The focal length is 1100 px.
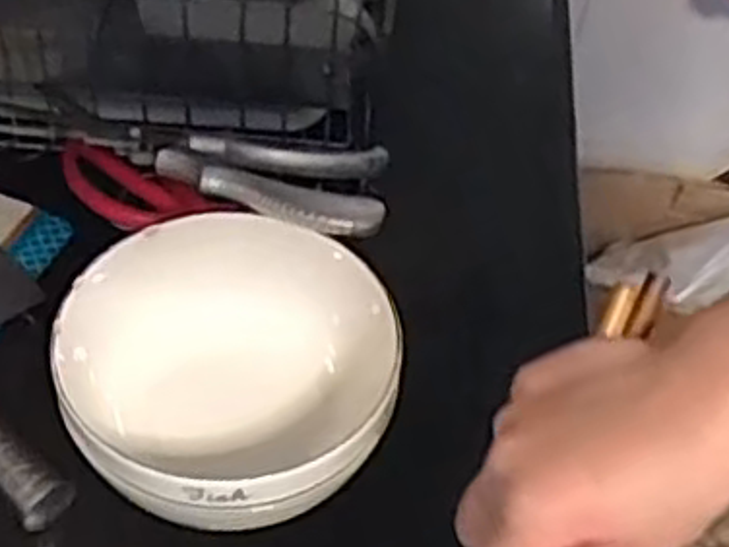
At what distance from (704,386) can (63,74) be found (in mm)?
404

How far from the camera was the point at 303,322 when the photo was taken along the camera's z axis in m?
0.550

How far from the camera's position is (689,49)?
1.223m

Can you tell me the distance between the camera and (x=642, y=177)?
4.527ft

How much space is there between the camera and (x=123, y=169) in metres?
0.578

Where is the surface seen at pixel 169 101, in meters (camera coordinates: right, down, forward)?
(-0.116, -0.100, 0.647)

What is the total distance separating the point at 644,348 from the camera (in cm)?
39.8

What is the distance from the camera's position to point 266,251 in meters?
0.546

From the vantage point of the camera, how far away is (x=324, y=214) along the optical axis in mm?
532

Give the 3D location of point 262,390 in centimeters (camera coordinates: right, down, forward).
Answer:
(-5.2, 5.9, 54.3)

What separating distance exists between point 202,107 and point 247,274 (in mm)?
150

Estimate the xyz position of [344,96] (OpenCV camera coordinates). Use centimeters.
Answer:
(-1.4, -9.8, 62.4)

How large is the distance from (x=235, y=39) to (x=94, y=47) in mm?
79

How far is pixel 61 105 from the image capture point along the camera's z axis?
0.634 metres

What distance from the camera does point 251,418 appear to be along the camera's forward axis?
53.8 cm
